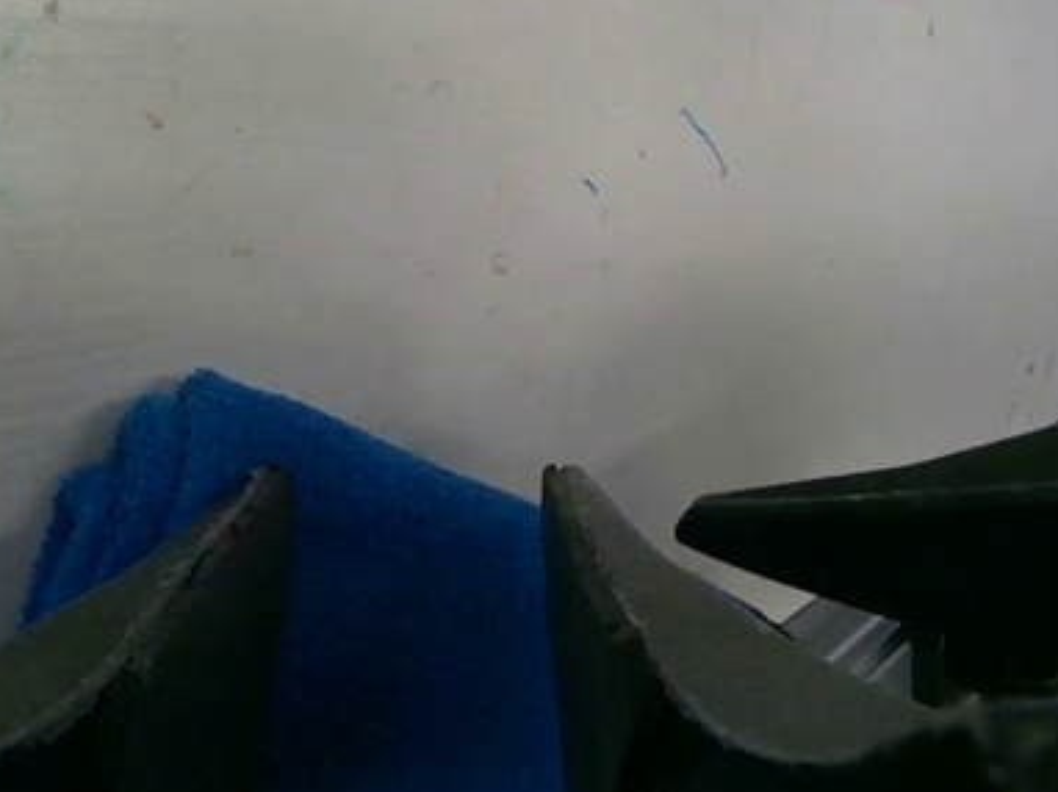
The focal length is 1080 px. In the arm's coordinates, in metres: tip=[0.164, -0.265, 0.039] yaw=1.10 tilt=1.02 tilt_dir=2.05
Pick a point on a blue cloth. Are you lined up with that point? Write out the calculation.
Blue cloth: at (402, 649)
Where the gripper would land if it went straight down: (349, 471)
Offset right in the image ≈ 0.004 m
Offset up in the image ≈ -0.026 m
Image right, in the arm's axes = (cos(yaw), sin(yaw)) = (cos(1.10), sin(1.10)) = (0.454, 0.891)
Image up, in the arm's axes = (-sin(yaw), cos(yaw)) = (-0.891, 0.454)
Move = offset right × image right + offset up × image up = 0.004 × (0.454, 0.891) + (-0.026) × (-0.891, 0.454) = (0.025, -0.008) m
Goal = tip + move = (0.164, -0.265) + (0.025, -0.008) = (0.189, -0.273) m
Distance to move = √(0.025² + (-0.008)²) = 0.026 m
Lined up (within 0.02 m)? 0.026 ≥ 0.02, so no
